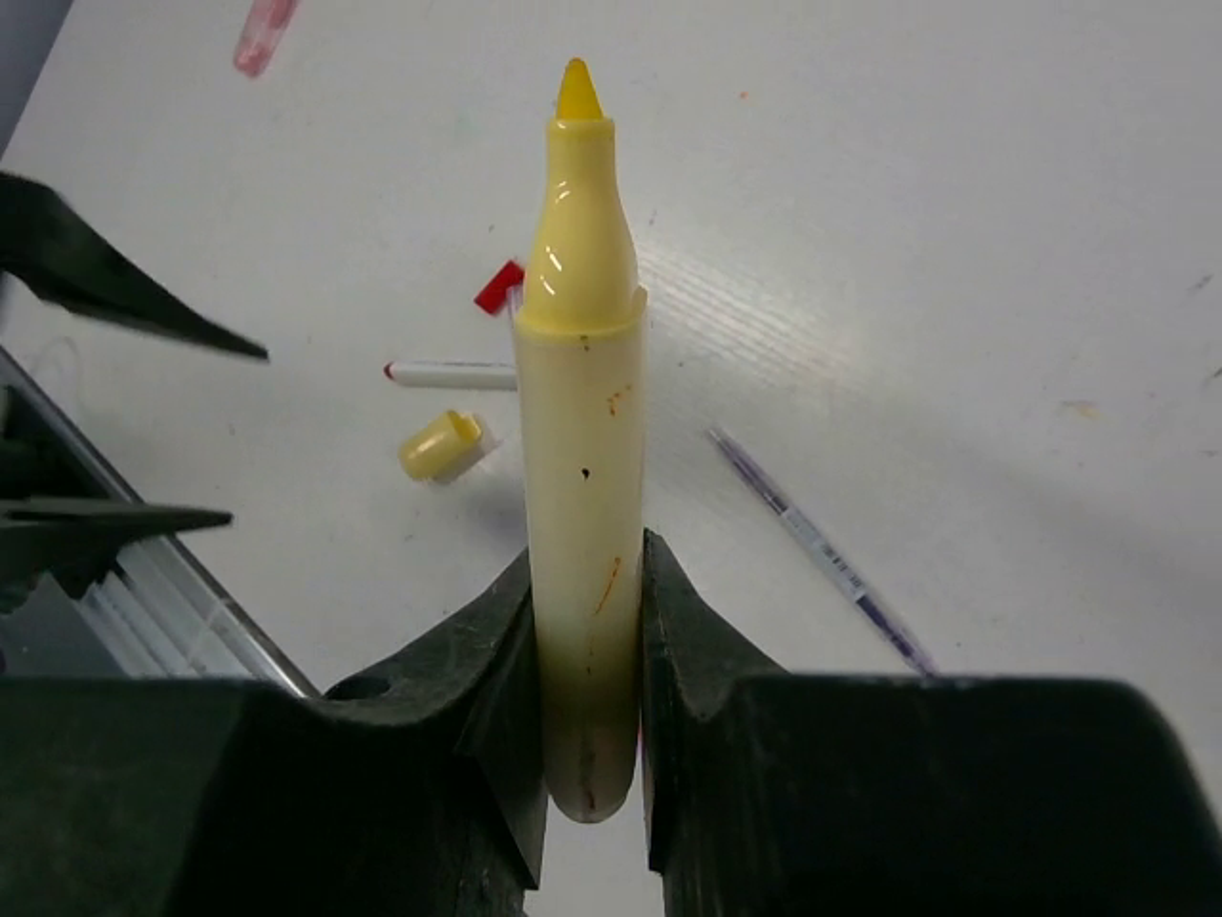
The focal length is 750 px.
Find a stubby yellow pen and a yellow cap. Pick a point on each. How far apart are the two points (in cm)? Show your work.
Stubby yellow pen: pixel (579, 323), depth ≈ 7.8 cm
Yellow cap: pixel (434, 449), depth ≈ 40.1 cm
Gap across the image ≈ 9.8 cm
Depth gap = 40.1 − 7.8 = 32.3 cm
Distance = √(gap across the image² + depth gap²) = √(9.8² + 32.3²) = 33.8 cm
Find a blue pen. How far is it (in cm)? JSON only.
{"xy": [799, 526], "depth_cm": 33.2}
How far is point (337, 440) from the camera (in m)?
0.45
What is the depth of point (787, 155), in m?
0.36
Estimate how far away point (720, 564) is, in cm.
34.9
